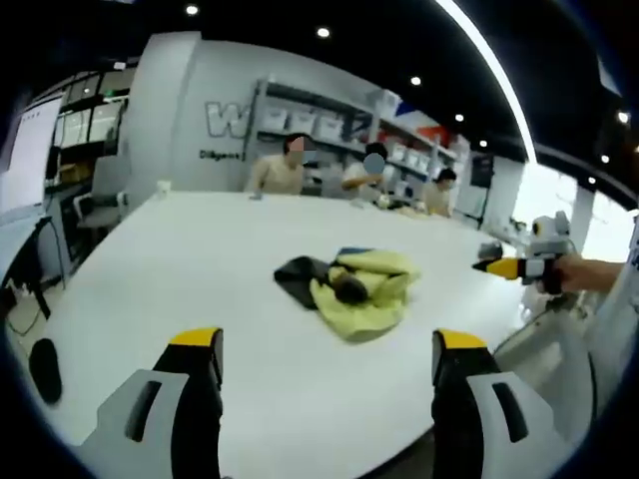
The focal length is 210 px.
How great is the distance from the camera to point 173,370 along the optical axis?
62mm

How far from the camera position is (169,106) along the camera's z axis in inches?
63.32

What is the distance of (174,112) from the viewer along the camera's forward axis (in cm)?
168.1

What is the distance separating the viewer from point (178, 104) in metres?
1.670

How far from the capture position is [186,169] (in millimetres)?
2029

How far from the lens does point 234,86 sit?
195.4 centimetres

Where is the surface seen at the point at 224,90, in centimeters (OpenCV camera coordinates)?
(-123.6, -183.5, 191.7)

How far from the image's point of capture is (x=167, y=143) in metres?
1.770

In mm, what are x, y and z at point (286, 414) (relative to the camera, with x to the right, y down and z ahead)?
(-39, 175, 157)

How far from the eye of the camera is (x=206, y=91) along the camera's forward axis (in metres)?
1.802

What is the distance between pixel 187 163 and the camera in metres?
2.012

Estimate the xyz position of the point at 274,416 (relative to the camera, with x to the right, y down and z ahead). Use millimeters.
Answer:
(-50, 175, 151)
